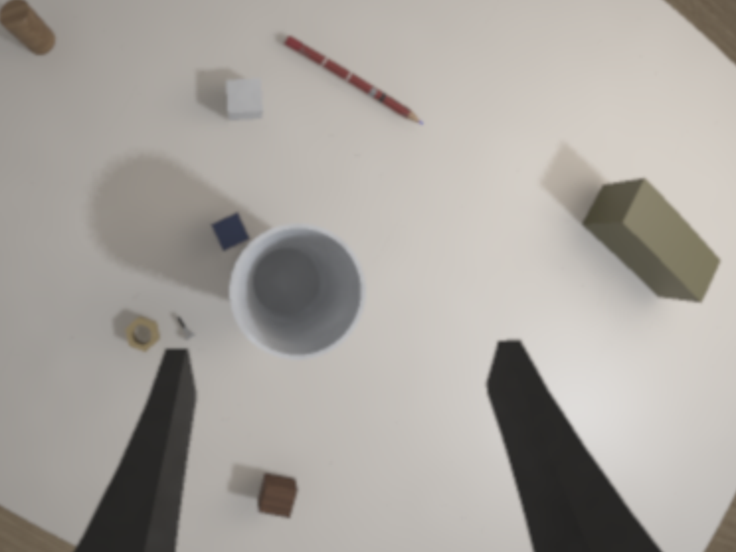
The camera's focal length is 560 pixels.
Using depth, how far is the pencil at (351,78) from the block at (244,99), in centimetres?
Approximately 9.6 cm
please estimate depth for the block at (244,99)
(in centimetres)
Approximately 42.5 cm
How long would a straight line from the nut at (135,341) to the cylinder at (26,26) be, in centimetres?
Approximately 27.4 cm
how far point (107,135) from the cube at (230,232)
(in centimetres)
Approximately 13.9 cm
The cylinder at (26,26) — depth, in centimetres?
Approximately 35.1 cm
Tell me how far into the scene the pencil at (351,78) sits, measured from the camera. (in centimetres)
Approximately 46.0 cm
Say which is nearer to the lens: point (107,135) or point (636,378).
Point (107,135)
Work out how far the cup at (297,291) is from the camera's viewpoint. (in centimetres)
Approximately 46.6 cm
